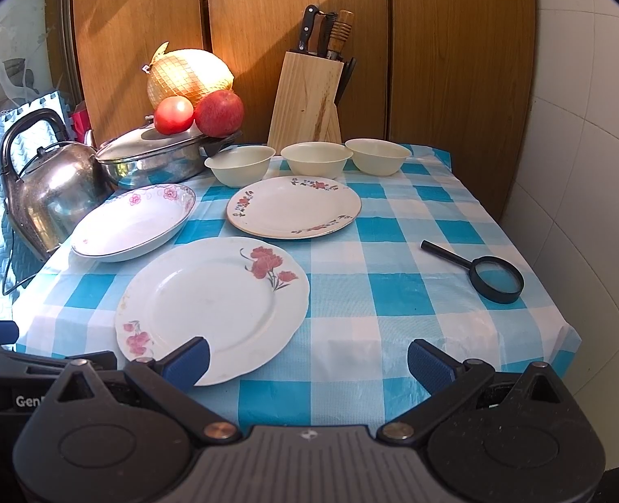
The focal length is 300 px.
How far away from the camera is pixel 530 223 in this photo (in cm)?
60.5

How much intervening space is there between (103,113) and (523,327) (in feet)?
3.028

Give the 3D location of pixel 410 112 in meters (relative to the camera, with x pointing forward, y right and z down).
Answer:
(0.588, 0.218, -0.305)

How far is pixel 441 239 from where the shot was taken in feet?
1.123

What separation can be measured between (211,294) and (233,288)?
0.068ft

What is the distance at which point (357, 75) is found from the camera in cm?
55.1

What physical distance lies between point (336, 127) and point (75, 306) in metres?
0.519

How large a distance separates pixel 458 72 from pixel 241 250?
0.593 meters

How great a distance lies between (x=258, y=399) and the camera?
0.640 feet

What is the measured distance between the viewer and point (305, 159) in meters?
0.510

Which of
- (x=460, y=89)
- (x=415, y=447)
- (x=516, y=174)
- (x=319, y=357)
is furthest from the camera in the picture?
(x=516, y=174)

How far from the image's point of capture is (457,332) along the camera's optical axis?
0.752 ft

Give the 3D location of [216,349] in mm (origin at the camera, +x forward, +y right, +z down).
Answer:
(211, -70, 73)

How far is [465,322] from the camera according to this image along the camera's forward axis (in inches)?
9.33

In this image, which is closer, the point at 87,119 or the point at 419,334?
the point at 419,334

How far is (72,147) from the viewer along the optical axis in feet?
1.372

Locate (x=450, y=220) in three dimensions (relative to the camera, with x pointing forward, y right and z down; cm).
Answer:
(38.1, 19.1, -4.5)

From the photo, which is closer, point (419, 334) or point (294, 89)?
point (419, 334)

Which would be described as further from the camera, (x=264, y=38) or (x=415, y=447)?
(x=264, y=38)

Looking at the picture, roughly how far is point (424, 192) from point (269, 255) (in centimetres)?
28.4

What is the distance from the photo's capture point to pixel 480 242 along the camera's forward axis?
33.9cm

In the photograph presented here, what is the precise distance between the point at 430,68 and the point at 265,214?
484mm

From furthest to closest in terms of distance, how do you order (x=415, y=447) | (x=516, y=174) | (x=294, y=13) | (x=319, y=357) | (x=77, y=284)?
1. (x=516, y=174)
2. (x=294, y=13)
3. (x=77, y=284)
4. (x=319, y=357)
5. (x=415, y=447)
